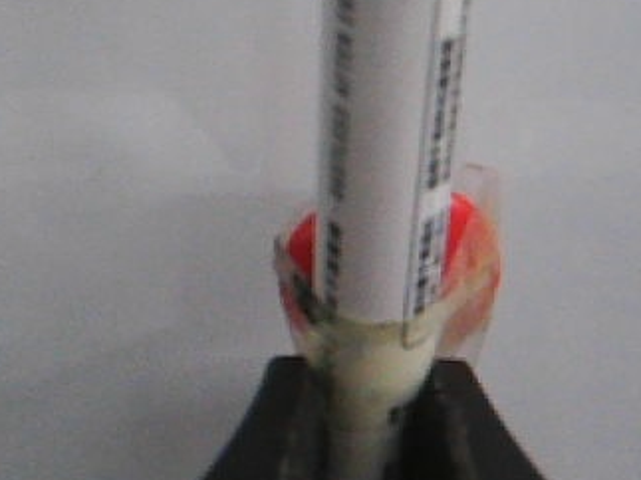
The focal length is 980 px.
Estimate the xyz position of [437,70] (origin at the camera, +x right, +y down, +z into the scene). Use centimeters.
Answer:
(1.0, -1.5, 8.6)

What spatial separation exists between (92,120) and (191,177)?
0.018m

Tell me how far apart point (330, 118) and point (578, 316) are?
0.104 metres

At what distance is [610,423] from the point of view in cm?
19.9

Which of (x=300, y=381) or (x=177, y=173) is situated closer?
(x=300, y=381)

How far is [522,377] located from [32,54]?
0.107 metres

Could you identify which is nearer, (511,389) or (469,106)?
(469,106)

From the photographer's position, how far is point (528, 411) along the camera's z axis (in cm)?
19.4

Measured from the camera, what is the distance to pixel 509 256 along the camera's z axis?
17.1cm

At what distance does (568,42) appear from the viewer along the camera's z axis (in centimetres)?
14.9

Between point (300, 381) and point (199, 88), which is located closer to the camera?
point (300, 381)

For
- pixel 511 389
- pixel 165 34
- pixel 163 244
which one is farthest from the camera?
pixel 511 389

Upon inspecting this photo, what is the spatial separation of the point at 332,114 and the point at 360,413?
1.53 inches

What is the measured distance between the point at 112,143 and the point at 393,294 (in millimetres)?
64

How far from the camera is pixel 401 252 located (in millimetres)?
99

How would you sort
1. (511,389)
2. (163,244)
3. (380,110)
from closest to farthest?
(380,110), (163,244), (511,389)

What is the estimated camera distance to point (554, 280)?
176mm

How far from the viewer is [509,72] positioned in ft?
0.493

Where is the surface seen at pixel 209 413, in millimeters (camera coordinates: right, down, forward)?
(-20, 31, 182)

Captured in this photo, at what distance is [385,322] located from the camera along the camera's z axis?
10.6cm

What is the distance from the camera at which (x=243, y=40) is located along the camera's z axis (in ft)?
0.464

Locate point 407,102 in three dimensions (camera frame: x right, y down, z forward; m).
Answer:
(0.008, -0.012, 0.087)

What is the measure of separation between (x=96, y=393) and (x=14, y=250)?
0.032 m
